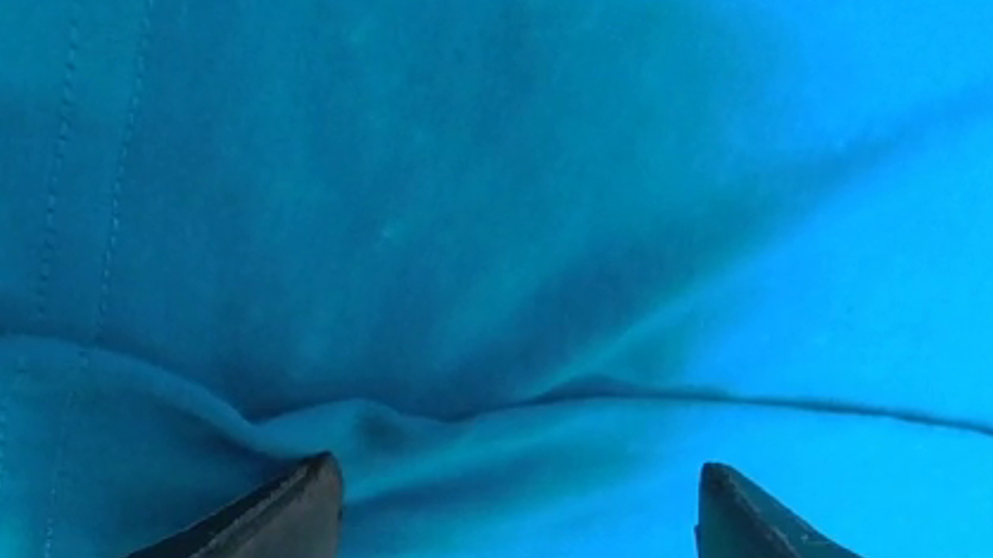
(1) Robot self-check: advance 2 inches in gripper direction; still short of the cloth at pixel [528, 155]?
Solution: No
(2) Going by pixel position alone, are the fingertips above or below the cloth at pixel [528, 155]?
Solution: Below
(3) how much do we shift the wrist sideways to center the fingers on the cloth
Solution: 0.1 inches right
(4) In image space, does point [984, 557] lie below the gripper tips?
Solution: Yes
